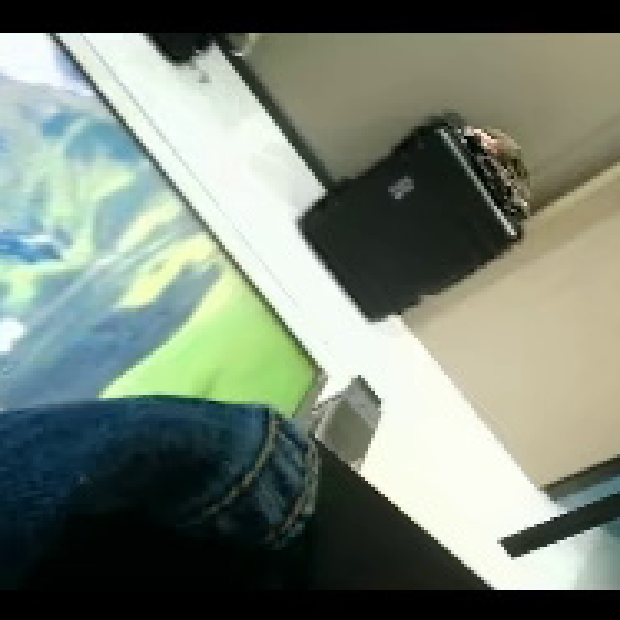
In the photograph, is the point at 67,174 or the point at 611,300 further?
the point at 611,300

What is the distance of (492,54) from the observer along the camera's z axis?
3.857 feet

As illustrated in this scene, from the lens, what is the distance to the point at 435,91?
1.213 m

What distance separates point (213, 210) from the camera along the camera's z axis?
0.861 m

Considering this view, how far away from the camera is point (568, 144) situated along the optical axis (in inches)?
47.81

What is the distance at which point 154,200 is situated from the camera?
77.5 cm

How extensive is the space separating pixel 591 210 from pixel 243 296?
671 mm

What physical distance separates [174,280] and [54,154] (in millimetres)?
152

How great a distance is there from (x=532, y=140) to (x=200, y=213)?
2.018 feet

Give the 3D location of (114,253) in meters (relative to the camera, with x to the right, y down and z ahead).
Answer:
(-0.170, -0.049, 0.687)

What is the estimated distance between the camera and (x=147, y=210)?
29.89 inches

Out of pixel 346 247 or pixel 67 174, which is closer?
pixel 67 174

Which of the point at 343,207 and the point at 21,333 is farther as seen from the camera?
the point at 343,207

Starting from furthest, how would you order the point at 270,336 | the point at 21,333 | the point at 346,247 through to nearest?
1. the point at 346,247
2. the point at 270,336
3. the point at 21,333

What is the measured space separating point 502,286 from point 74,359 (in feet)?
2.911

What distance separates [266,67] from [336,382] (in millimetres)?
599

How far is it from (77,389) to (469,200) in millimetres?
658

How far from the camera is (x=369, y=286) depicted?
1143mm

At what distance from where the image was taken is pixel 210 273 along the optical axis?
78.6 centimetres

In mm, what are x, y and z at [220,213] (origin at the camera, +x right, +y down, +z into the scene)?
(-97, -105, 867)

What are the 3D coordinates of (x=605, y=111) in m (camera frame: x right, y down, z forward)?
(0.429, -0.290, 1.180)

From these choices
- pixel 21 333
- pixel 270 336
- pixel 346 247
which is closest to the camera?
pixel 21 333

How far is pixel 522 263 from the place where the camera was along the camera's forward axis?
4.263 ft
